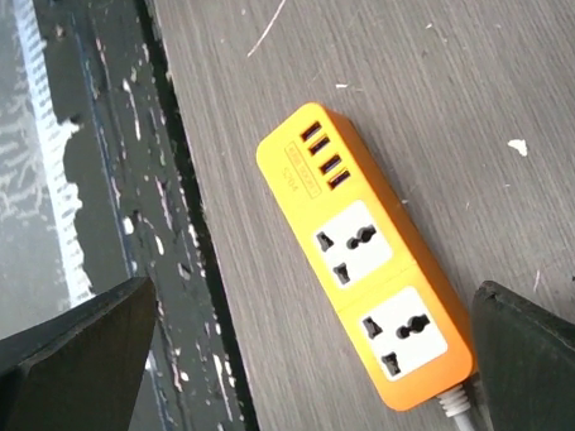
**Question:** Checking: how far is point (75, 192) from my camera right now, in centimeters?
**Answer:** Around 42.3 centimeters.

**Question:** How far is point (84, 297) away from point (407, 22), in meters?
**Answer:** Just about 0.291 meters.

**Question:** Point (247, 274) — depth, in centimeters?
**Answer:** The camera is 33.6 centimeters from point (247, 274).

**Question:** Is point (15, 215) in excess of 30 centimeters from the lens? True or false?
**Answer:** True.

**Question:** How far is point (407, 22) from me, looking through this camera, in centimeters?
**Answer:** Somewhere near 29.6 centimeters.

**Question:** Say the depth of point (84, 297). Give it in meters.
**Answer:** About 0.406 meters.

